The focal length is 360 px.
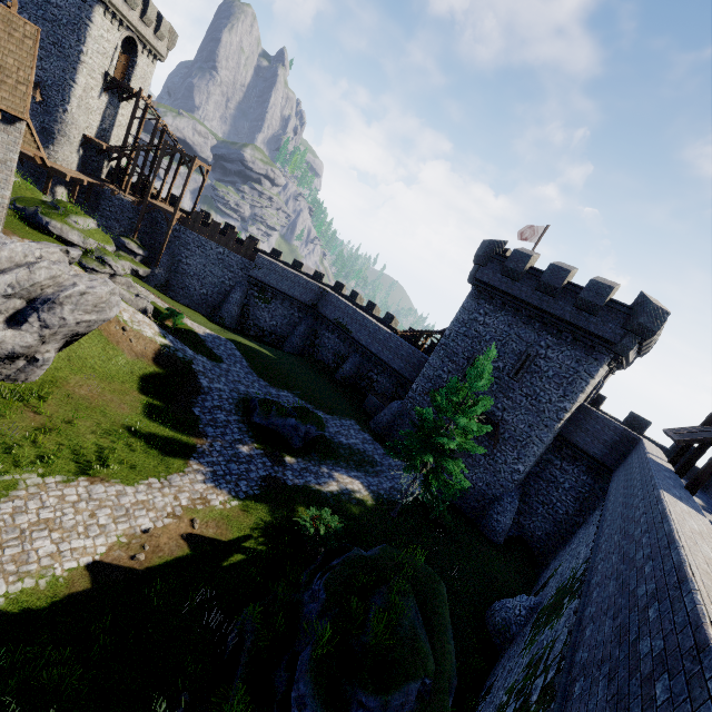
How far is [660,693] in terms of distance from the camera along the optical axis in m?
3.19

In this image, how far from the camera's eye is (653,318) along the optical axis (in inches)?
762

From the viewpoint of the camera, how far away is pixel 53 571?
1004cm

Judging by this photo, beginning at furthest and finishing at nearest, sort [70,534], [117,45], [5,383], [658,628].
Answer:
[117,45], [5,383], [70,534], [658,628]

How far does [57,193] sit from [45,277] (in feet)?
96.9

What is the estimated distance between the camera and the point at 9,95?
42.9 feet

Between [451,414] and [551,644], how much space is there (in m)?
9.22

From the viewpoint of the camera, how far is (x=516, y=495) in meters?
24.0

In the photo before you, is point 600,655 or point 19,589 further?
point 19,589

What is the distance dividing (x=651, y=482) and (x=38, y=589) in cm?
1697

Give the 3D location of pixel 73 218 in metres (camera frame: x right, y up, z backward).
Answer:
(-17.24, 8.40, -21.77)

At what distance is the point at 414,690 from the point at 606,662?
6532 millimetres

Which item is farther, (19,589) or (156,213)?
(156,213)

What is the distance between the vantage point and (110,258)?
21.9 m

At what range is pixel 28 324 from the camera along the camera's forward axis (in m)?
12.5

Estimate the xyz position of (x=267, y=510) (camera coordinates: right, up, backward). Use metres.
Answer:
(-3.94, -6.86, -15.84)

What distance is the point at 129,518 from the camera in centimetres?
1245

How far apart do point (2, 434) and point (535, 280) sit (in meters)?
27.6

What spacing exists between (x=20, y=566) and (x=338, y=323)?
1208 inches

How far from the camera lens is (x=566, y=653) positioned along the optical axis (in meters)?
6.38

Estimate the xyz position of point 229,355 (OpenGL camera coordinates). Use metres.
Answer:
(-9.93, 0.04, -28.00)

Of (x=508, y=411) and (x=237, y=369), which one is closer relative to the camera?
(x=508, y=411)

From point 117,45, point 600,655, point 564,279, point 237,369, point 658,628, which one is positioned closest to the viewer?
point 658,628
